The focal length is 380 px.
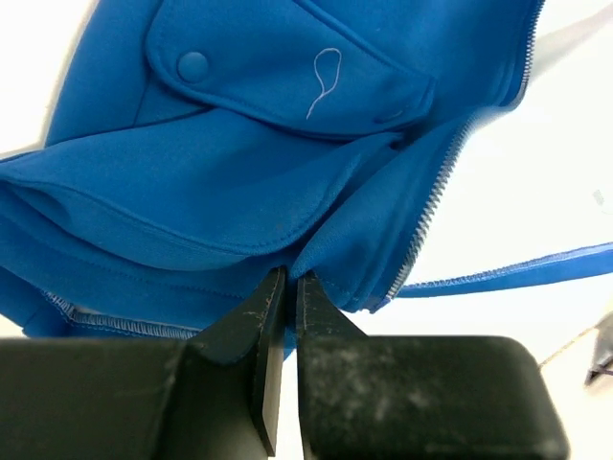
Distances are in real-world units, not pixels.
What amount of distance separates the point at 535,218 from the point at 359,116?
29.8 centimetres

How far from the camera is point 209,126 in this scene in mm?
194

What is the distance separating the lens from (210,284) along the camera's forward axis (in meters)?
0.179

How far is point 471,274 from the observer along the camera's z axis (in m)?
0.380

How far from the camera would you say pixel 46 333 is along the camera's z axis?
0.618ft

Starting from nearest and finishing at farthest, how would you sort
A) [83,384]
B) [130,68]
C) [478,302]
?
[83,384], [130,68], [478,302]

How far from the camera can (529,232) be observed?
16.20 inches

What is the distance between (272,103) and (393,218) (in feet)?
0.329

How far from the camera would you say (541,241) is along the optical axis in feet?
1.406

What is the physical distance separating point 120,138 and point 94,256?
0.188 ft

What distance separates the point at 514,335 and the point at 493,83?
0.368 metres

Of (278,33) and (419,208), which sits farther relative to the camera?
(278,33)

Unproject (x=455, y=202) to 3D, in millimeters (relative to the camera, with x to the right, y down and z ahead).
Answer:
(131, -25, 338)

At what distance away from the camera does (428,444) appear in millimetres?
29

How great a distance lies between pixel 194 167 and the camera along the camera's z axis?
0.183m

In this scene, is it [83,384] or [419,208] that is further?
[419,208]

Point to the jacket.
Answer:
(240,183)

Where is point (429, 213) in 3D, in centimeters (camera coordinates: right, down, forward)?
(4.7, -0.7, 14.8)
